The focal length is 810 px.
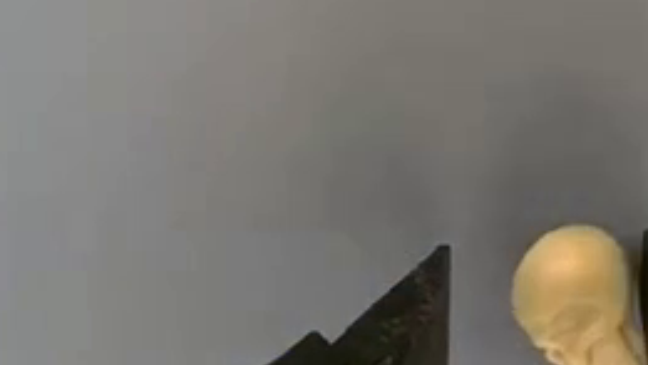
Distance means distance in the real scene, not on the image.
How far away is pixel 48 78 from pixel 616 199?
0.081 m

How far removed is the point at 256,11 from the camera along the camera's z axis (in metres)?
0.112

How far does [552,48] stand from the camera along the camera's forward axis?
0.106 metres

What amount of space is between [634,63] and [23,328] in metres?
0.095

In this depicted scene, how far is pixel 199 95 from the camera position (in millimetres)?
115

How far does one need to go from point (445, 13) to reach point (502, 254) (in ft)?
0.113

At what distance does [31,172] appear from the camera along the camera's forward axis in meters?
0.120

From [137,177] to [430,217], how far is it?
0.041 metres

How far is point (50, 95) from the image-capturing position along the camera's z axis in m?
0.118

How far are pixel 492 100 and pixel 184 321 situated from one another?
0.177 feet

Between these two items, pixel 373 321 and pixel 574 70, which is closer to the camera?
pixel 373 321

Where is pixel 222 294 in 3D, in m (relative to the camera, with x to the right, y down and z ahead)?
(-0.014, 0.016, 0.119)

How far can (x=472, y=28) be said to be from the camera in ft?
0.353

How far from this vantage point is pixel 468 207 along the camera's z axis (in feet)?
0.366

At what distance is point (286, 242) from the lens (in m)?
0.116

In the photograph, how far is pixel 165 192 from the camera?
118 millimetres

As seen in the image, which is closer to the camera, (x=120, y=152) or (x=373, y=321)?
(x=373, y=321)

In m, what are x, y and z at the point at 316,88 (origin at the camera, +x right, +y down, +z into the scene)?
(-0.001, -0.013, 0.112)

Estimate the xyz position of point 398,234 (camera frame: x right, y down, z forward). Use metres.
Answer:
(0.011, 0.007, 0.114)

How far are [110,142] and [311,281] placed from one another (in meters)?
0.034
